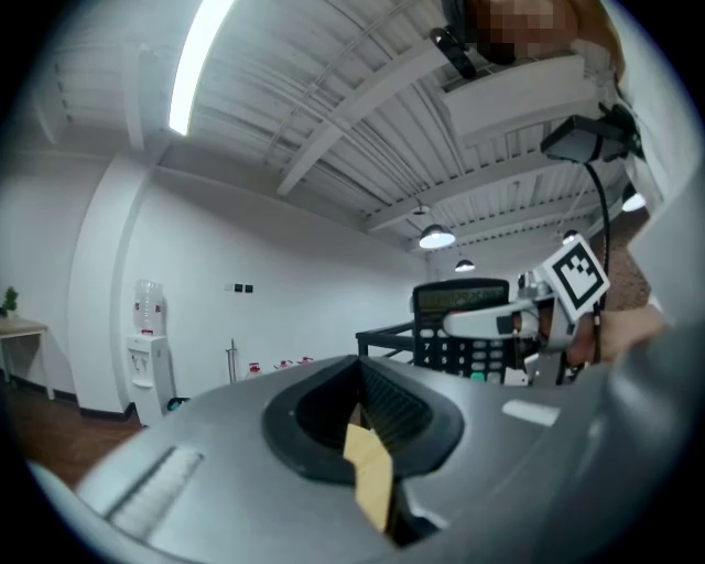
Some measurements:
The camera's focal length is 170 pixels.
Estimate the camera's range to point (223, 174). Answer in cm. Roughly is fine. 146cm
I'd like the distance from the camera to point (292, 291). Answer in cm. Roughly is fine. 207cm
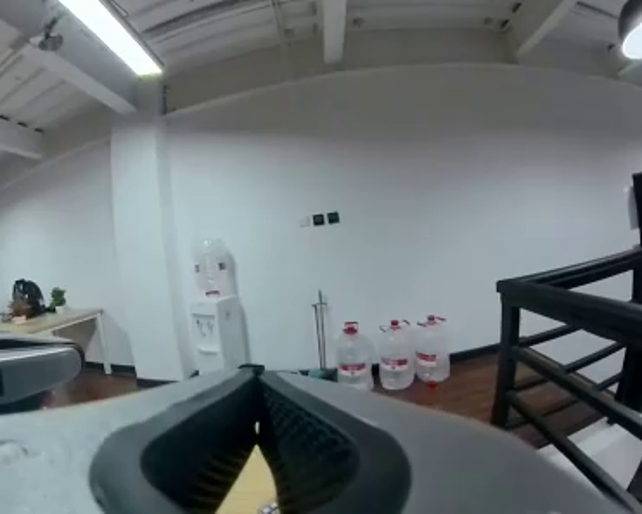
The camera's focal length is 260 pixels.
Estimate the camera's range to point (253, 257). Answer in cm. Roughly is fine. 205cm
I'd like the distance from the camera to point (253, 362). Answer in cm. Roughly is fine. 209cm
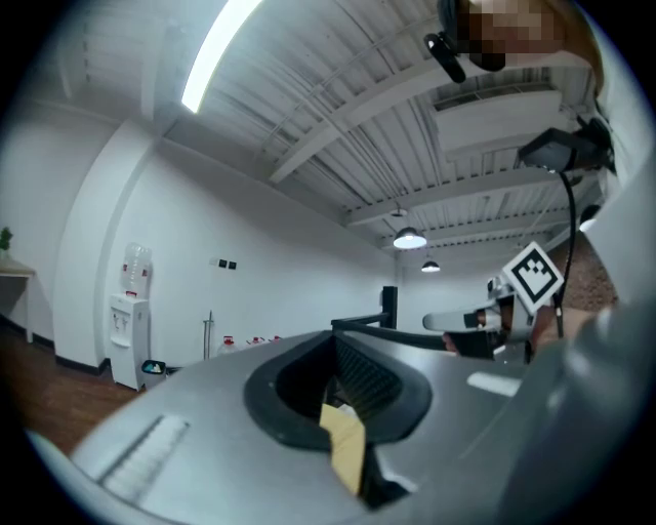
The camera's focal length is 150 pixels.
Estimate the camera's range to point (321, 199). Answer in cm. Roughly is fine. 280cm
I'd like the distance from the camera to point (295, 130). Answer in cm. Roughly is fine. 150cm
